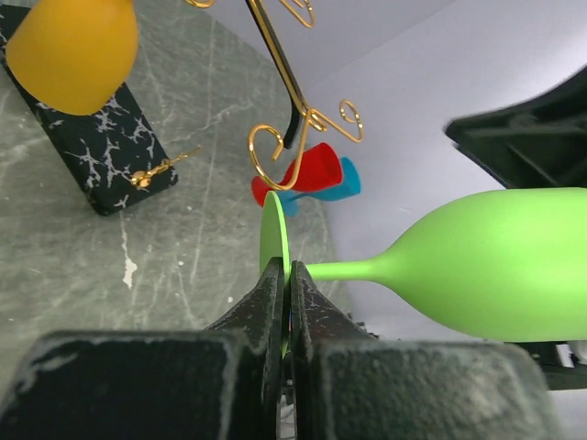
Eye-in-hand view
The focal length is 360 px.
**how far is it point (452, 280) to the bowl at (495, 266)
Roughly is fine. Reply in plain English.**
approx 2 cm

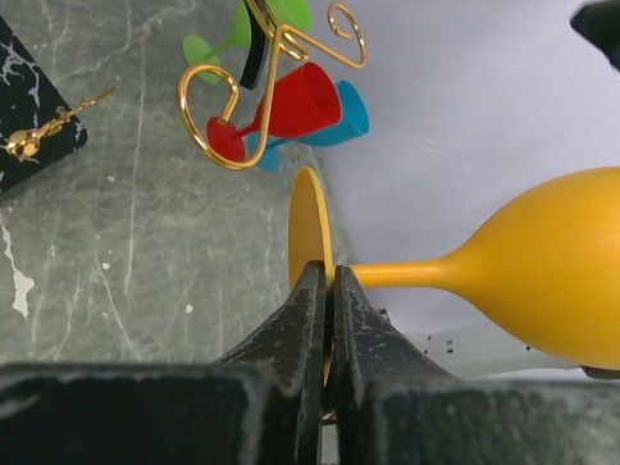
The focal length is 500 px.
**how far is it point (447, 323) to point (509, 23)
Roughly is fine. Reply in plain English.**
approx 52 cm

